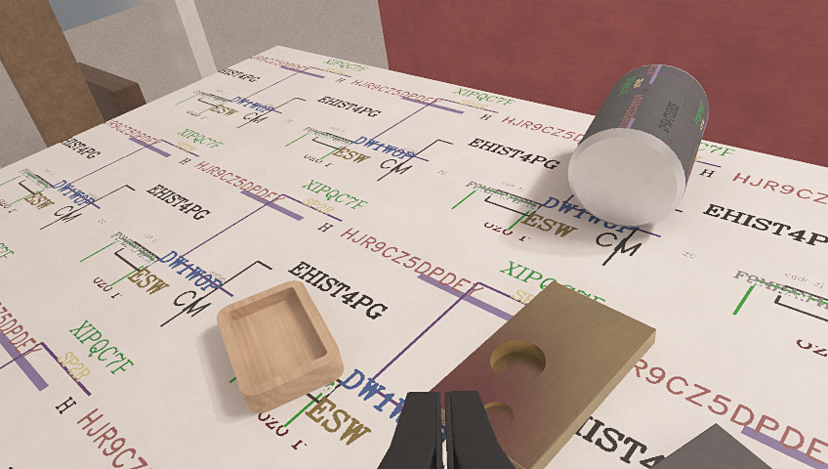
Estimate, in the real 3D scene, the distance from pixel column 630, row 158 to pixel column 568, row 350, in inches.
5.3 in
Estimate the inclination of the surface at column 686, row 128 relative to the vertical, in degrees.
36°
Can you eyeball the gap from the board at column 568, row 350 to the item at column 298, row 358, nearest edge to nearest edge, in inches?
2.2 in
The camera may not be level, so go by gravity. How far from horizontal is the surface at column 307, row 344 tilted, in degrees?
0°
